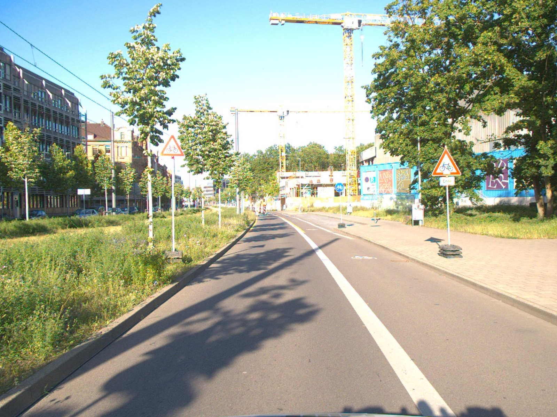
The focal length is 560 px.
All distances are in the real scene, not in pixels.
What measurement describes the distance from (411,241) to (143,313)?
15.5 metres

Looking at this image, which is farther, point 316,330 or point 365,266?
point 365,266

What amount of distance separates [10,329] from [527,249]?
1455 cm

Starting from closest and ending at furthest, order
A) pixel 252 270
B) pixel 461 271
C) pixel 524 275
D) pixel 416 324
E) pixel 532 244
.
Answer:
pixel 416 324 < pixel 524 275 < pixel 461 271 < pixel 252 270 < pixel 532 244

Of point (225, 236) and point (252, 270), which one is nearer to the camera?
point (252, 270)

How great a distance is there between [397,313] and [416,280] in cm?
378

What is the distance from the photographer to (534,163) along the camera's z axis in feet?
94.1

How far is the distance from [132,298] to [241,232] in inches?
814

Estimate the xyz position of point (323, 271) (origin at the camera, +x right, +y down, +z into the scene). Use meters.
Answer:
(1.06, 1.41, 13.10)

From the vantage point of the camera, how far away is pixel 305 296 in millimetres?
9531

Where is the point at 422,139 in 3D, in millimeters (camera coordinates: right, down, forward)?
(9275, -4233, 35967)

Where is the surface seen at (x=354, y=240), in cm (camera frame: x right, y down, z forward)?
(338, 137, 2476)

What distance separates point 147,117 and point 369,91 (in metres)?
26.8

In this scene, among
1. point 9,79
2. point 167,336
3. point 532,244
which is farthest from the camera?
point 9,79

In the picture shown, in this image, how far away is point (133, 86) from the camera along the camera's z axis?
13968 mm

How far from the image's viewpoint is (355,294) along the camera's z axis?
9776 millimetres

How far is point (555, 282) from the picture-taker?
1002cm

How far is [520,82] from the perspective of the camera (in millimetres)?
25962

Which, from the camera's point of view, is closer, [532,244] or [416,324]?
[416,324]

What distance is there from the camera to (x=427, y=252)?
55.5ft

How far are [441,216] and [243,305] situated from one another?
28.0 m

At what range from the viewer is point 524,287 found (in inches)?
377

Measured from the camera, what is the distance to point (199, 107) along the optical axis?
81.4 feet
